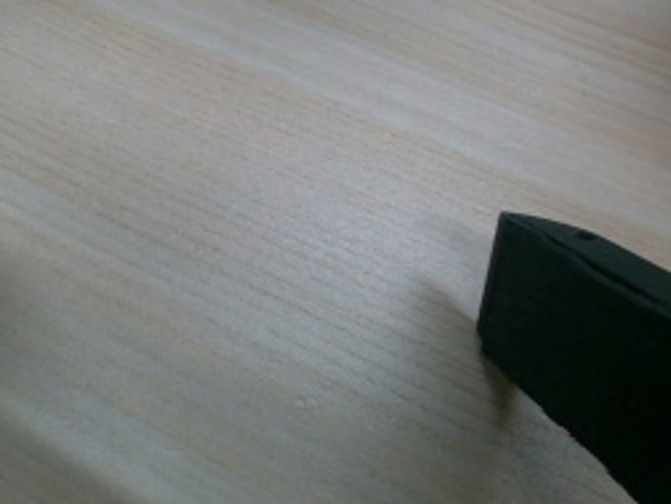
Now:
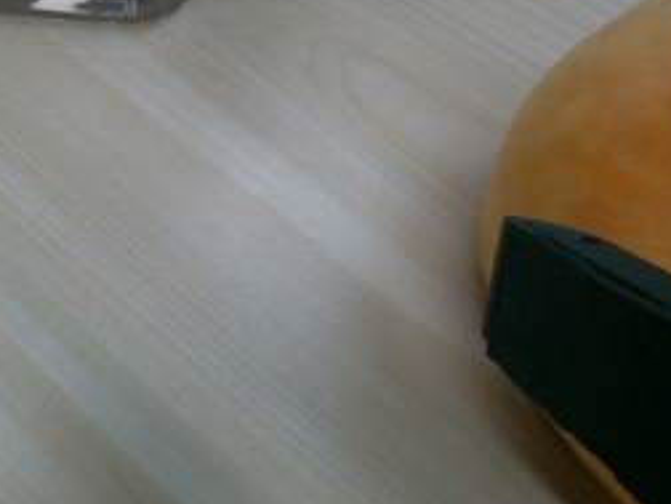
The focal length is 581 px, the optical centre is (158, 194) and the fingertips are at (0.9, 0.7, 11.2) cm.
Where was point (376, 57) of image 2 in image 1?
out of view
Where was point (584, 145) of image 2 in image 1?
out of view
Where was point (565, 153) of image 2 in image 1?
out of view
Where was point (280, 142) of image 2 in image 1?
[408, 47]
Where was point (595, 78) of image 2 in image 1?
out of view
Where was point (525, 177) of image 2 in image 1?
out of view
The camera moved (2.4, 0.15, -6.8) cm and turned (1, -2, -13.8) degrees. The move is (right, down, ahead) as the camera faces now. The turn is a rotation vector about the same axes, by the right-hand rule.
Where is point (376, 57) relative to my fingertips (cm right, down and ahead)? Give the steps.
In image 1: out of view, so can't triangulate
Depth by eye ≈ 21.4 cm
Right of the camera = (x - centre x) × depth / focal length = (376 - 158) × 21.4 / 581 = 8.0 cm
Down from the camera = (y - centre y) × depth / focal length = (57 - 194) × 21.4 / 581 = -5.0 cm
From the fingertips = (right, down, depth) - fingertips = (8.0, -5.0, 21.4) - (0.9, 0.7, 11.2) = (7.1, -5.7, 10.2) cm
Is that point where the fingertips would close? no
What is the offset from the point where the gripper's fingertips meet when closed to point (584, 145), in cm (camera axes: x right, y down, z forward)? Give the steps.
In image 1: out of view, so can't triangulate
Depth by eye ≈ 11.8 cm
Right of the camera = (x - centre x) × depth / focal length = (584 - 158) × 11.8 / 581 = 8.7 cm
Down from the camera = (y - centre y) × depth / focal length = (145 - 194) × 11.8 / 581 = -1.0 cm
From the fingertips = (right, down, depth) - fingertips = (8.7, -1.0, 11.8) - (0.9, 0.7, 11.2) = (7.8, -1.7, 0.6) cm
Is that point where the fingertips would close? no
